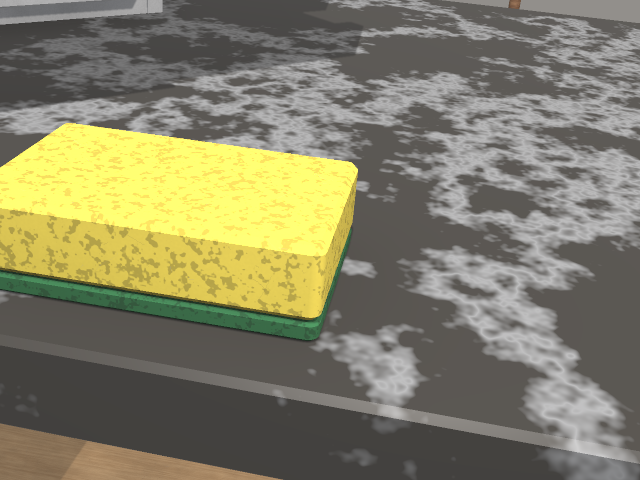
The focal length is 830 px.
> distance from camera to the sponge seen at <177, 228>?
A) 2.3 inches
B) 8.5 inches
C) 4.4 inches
B
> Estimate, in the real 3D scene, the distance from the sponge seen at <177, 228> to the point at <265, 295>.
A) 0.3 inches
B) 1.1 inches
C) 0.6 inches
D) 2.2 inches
B
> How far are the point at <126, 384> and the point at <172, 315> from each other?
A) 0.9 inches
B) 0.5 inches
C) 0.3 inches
A
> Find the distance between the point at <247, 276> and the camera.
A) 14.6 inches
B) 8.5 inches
B
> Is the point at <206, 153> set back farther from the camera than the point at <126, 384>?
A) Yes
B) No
A
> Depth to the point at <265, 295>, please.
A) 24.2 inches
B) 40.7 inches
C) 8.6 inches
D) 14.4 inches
C
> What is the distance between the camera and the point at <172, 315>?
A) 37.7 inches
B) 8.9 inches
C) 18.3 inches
B
